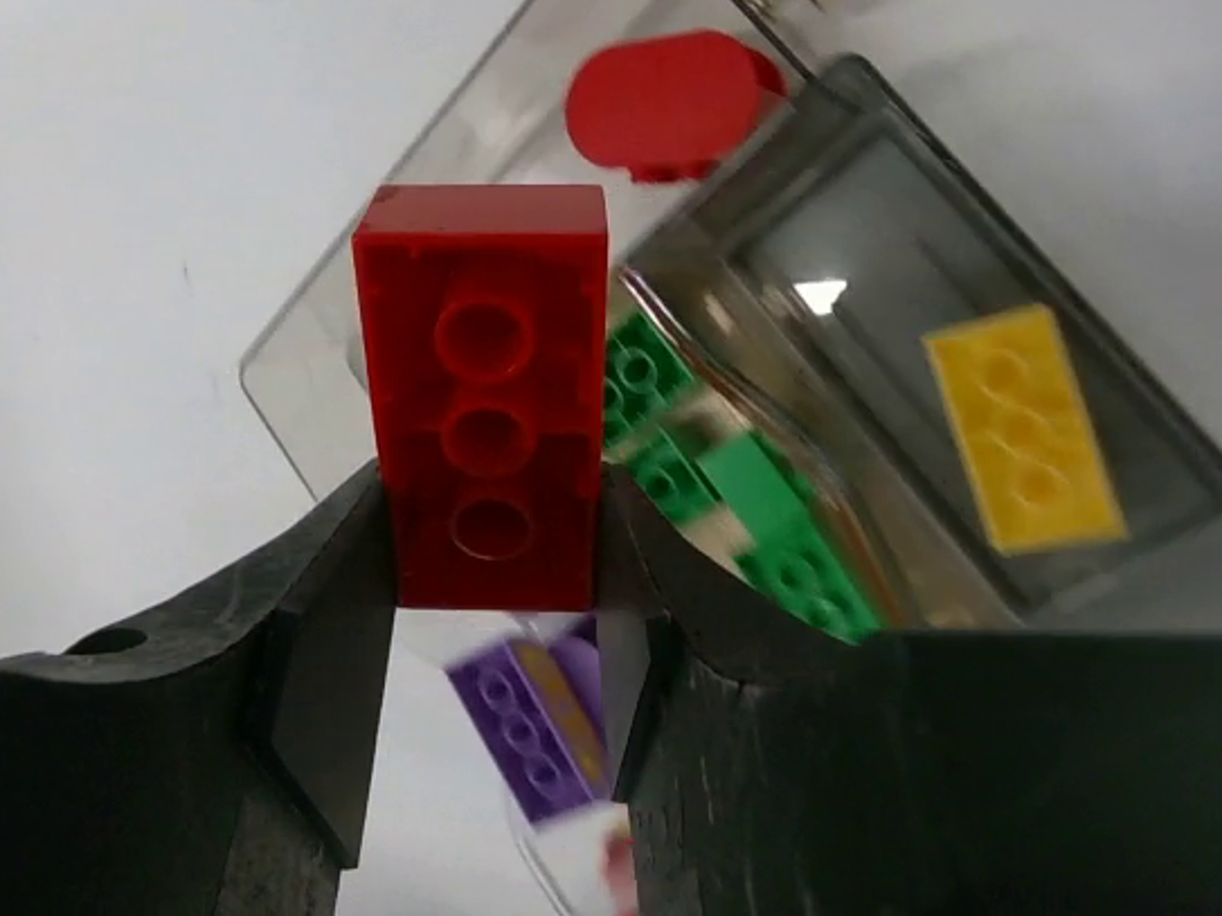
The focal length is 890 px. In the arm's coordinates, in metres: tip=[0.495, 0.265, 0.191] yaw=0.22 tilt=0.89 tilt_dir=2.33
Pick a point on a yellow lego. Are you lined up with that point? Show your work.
Yellow lego: at (1013, 399)
Where the gripper would land if it went straight down: (496, 482)
Gap right in the picture ~ 0.066 m
Gap up in the picture ~ -0.001 m
Picture right, in the arm's axes = (cos(yaw), sin(yaw)) = (cos(0.22), sin(0.22)) = (0.976, 0.218)
Picture up, in the arm's axes = (-sin(yaw), cos(yaw)) = (-0.218, 0.976)
Move = gap right * picture right + gap up * picture up = 0.066 * (0.976, 0.218) + (-0.001) * (-0.218, 0.976) = (0.065, 0.013) m
Target = tip + move = (0.495, 0.265) + (0.065, 0.013) = (0.560, 0.278) m
Length of the move = sqrt(0.065**2 + 0.013**2) = 0.066 m
Lined up (within 0.02 m)? 0.066 >= 0.02, so no
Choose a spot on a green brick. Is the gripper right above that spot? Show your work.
Green brick: at (662, 471)
Where the gripper would land if it went straight down: (496, 482)
Gap right in the picture ~ -0.036 m, ignoring height (the point only appears right of the landing spot because of the viewpoint)
Gap up in the picture ~ -0.035 m
Picture right, in the arm's axes = (cos(yaw), sin(yaw)) = (cos(0.22), sin(0.22)) = (0.976, 0.218)
Picture up, in the arm's axes = (-sin(yaw), cos(yaw)) = (-0.218, 0.976)
Move = gap right * picture right + gap up * picture up = -0.036 * (0.976, 0.218) + (-0.035) * (-0.218, 0.976) = (-0.028, -0.042) m
Target = tip + move = (0.495, 0.265) + (-0.028, -0.042) = (0.467, 0.223) m
Length of the move = sqrt((-0.028)**2 + (-0.042)**2) = 0.050 m
Lined up (within 0.02 m)? 0.050 >= 0.02, so no
